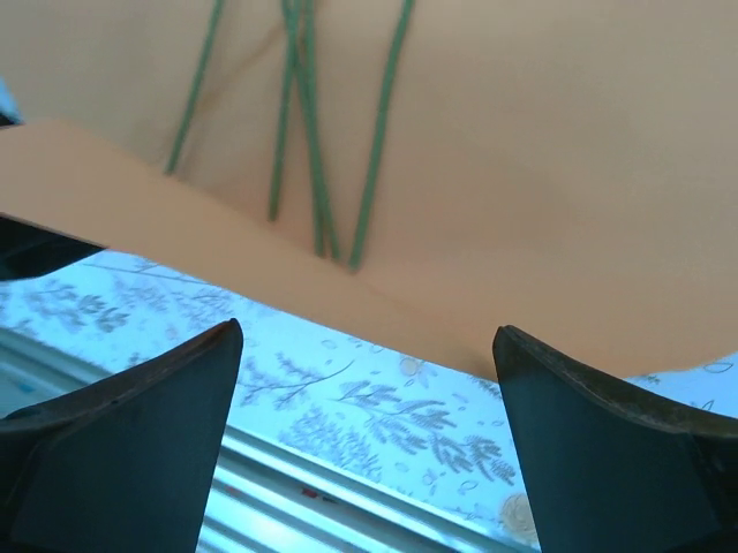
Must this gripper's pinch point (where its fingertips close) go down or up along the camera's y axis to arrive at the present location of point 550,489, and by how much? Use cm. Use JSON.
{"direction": "down", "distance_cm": 3.0}

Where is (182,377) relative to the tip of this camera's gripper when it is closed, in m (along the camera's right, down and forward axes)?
(-0.042, 0.004, -0.045)

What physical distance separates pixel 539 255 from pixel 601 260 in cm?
3.0

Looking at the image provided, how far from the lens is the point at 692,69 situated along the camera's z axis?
209mm

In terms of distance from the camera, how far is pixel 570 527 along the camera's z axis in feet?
0.30

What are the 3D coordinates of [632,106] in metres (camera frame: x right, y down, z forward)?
(0.127, -0.082, 0.218)

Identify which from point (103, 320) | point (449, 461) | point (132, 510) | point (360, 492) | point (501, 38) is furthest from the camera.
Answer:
point (103, 320)

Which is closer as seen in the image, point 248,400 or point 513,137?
point 513,137

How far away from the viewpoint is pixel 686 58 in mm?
209

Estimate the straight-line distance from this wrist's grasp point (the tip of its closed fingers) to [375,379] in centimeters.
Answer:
12.8

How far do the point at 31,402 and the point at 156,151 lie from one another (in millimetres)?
238

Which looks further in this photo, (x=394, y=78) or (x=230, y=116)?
(x=230, y=116)

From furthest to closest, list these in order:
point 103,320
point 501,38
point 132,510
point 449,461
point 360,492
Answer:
point 103,320, point 360,492, point 449,461, point 501,38, point 132,510

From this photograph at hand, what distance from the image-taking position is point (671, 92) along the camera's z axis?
8.36 inches

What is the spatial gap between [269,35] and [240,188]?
0.309 ft

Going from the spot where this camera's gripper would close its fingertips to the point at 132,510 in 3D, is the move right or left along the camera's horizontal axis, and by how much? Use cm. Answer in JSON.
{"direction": "left", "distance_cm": 4.2}

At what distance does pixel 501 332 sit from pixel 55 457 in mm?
119

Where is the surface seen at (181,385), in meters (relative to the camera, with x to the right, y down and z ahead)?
(-0.043, 0.025, 0.103)

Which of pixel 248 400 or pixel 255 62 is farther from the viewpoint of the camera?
pixel 248 400

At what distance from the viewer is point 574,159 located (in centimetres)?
22.7

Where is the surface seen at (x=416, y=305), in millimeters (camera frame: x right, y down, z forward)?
(26, 18, 258)

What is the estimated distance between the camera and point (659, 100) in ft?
0.70

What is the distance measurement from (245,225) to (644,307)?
0.23 m

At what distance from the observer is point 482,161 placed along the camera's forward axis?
24.1cm

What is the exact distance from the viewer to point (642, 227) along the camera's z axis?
0.22 metres

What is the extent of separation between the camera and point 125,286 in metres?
0.32
